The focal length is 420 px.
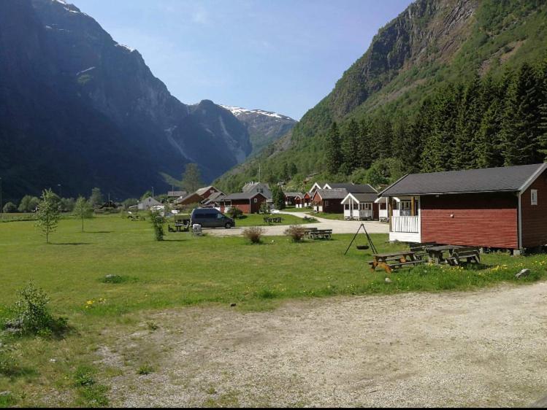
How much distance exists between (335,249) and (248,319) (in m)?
14.7

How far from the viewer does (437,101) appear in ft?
256

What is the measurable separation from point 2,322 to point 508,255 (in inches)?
794

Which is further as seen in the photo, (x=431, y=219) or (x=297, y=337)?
(x=431, y=219)

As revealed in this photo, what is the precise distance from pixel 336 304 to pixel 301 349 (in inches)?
147

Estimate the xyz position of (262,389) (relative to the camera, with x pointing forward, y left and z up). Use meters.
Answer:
(5.81, 0.15, -2.57)

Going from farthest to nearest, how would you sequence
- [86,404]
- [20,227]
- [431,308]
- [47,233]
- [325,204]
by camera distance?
[325,204] → [20,227] → [47,233] → [431,308] → [86,404]

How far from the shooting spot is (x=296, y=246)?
1026 inches

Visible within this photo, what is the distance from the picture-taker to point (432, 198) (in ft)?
78.4

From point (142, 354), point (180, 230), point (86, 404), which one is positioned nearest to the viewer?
point (86, 404)

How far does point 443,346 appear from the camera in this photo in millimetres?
7608

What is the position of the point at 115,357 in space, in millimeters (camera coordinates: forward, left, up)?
(7216, 2718, -2625)

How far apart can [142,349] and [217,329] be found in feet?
5.69

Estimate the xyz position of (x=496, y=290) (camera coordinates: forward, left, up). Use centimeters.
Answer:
(1245, -662, -255)

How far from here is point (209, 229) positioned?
43.4 metres

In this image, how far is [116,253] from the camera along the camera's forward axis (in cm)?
2454

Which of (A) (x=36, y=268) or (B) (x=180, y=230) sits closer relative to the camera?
(A) (x=36, y=268)

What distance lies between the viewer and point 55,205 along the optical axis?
1396 inches

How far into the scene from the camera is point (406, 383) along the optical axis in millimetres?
5997

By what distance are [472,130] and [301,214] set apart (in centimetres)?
3018

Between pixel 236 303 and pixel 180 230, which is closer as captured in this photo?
pixel 236 303

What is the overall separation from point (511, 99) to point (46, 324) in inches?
2270

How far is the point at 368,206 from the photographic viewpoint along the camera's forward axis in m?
58.4
